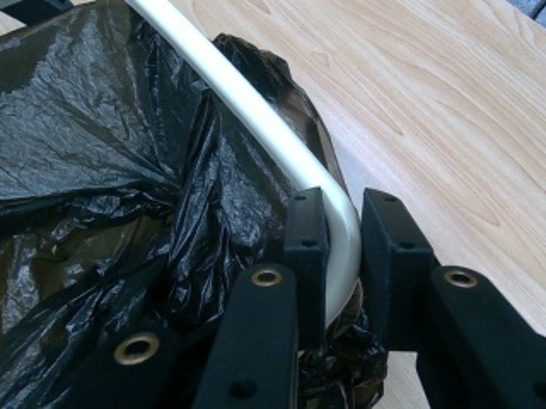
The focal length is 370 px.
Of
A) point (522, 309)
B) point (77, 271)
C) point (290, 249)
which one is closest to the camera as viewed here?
point (290, 249)

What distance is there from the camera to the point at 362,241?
10.1 cm

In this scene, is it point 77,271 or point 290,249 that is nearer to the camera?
point 290,249

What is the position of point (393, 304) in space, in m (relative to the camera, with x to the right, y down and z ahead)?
(0.025, 0.021, 0.076)

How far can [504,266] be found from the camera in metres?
0.24

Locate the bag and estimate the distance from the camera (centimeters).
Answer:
(72,128), 16.1 centimeters

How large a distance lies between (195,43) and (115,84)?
0.190 ft

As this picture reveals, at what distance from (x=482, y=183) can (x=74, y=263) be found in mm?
264

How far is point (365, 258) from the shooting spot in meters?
0.09

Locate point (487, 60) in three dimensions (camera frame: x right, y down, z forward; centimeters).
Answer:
(19.1, -12.9, 31.3)

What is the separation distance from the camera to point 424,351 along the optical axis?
7.4cm

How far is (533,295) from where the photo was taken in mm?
231

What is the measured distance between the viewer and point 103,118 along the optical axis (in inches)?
6.44

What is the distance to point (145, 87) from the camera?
0.553 ft

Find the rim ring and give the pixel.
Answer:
(243,109)

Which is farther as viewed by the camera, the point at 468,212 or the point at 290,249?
the point at 468,212

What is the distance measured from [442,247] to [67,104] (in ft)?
0.76

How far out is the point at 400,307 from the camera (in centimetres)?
7.6

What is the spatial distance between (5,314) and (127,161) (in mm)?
70
